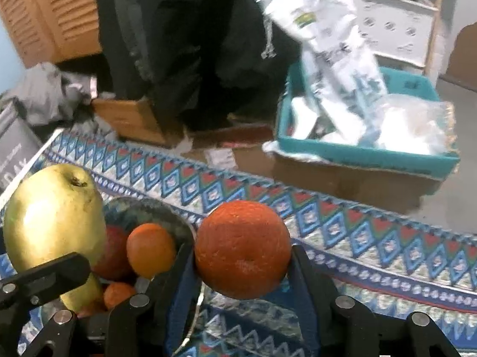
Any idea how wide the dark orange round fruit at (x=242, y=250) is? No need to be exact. The dark orange round fruit at (x=242, y=250): about 4cm.
